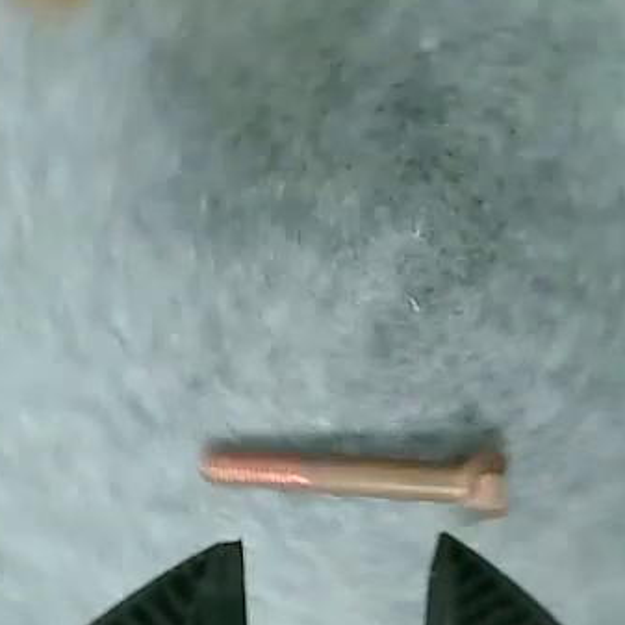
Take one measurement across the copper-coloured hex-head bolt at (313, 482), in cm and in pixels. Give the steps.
Physical span ≈ 7.5 cm
Endpoints: (210, 482), (505, 484)
Span in pixels = √((505 − 210)² + (484 − 482)²) = 295 px
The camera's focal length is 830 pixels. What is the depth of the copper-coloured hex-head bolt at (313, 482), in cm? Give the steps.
Distance = focal length × physical span / span in pixels = 830 × 7.5 / 295 = 21.1 cm
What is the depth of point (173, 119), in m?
0.199
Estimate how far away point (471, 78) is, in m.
0.187
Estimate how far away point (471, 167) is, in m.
0.192
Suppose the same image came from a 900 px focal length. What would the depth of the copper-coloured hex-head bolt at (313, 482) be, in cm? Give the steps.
Distance = focal length × physical span / span in pixels = 900 × 7.5 / 295 = 22.9 cm
